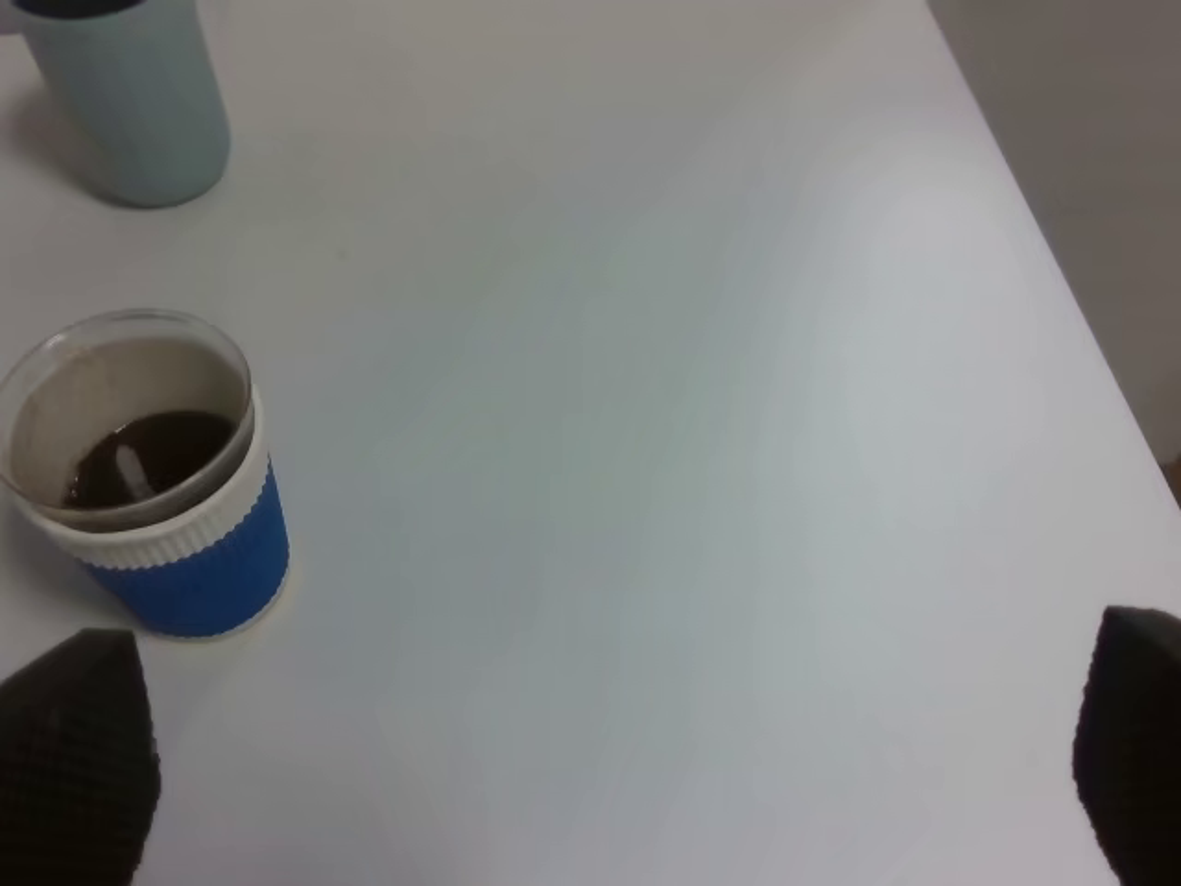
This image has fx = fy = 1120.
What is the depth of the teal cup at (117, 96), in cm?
45.2
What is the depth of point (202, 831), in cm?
33.4
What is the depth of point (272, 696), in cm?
36.2
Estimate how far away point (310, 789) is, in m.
0.34
